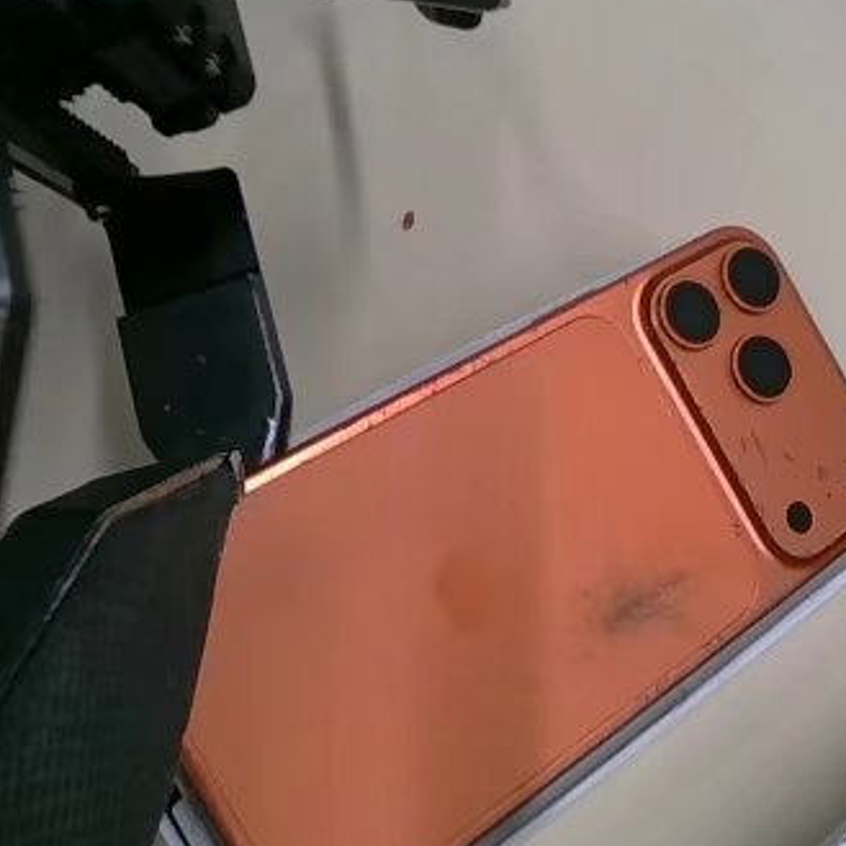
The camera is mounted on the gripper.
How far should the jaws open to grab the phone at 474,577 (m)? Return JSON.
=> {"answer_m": 0.081}
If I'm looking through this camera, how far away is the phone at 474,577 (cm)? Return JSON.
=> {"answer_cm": 20.3}
